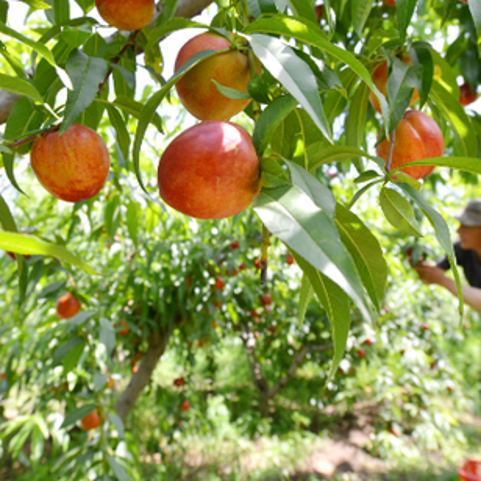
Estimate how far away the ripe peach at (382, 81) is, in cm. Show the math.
Edges: (400, 53), (412, 106)
Actual span ≈ 7.8 cm
Span in pixels = √((412 − 400)² + (106 − 53)²) = 54 px
Focal length ≈ 490 px
Distance from the camera = focal length × actual span / span in pixels = 490 × 7.8 / 54 = 70.8 cm
